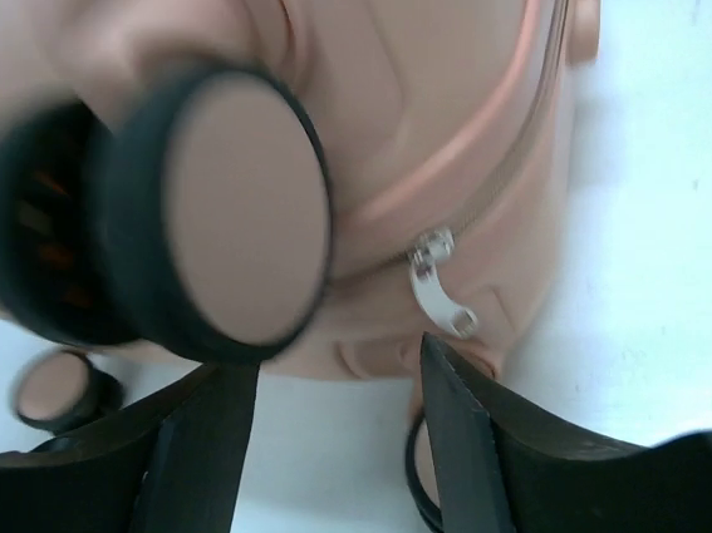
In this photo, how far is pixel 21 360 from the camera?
17.07 inches

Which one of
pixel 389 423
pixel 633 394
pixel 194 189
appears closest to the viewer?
pixel 194 189

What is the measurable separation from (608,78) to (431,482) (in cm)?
29.1

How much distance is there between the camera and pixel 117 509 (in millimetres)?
61

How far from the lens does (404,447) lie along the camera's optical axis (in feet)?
0.748

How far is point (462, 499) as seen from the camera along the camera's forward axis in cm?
9.2

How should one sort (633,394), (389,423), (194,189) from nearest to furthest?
(194,189), (633,394), (389,423)

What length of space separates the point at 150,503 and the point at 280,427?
7.98 inches

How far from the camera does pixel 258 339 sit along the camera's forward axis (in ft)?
0.311

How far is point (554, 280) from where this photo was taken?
25.1 centimetres

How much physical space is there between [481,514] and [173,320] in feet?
0.197

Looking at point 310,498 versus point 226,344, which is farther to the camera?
point 310,498

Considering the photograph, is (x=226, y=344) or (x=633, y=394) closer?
(x=226, y=344)

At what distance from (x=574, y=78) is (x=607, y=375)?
0.237m

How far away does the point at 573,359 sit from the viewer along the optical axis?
0.219 metres

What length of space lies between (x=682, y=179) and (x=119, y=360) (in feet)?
1.267

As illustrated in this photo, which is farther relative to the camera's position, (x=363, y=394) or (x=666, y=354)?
(x=363, y=394)

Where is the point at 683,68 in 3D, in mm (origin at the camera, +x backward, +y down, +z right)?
(-311, -126, 208)

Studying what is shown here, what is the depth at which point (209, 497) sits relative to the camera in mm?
97

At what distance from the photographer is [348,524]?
216 mm

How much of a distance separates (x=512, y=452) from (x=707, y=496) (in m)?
0.034

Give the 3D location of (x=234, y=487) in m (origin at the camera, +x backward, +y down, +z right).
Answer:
(-0.116, 0.053, -0.030)

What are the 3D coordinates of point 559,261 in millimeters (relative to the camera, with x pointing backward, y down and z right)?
(-254, -3, 105)
